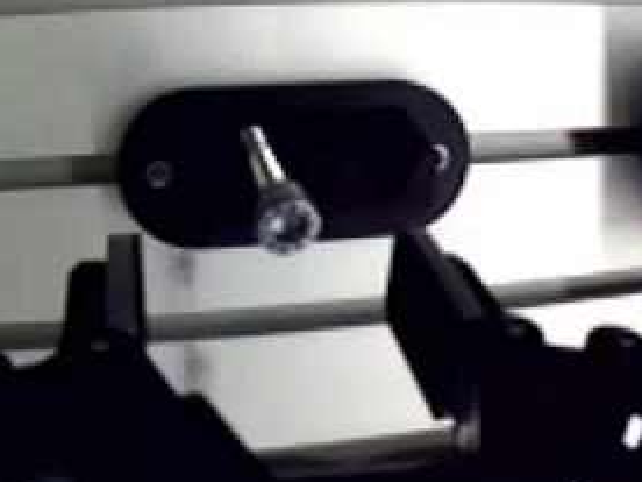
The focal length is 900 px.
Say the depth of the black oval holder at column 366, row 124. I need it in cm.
Approximately 25.6 cm.

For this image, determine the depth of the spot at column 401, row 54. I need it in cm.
About 26.4 cm from the camera.

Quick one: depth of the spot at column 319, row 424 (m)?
Maybe 0.290 m.

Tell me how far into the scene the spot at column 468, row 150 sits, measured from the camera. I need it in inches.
Approximately 10.5 in.

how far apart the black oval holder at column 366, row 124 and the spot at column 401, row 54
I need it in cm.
approx 2.6 cm

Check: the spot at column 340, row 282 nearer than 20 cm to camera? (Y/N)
N

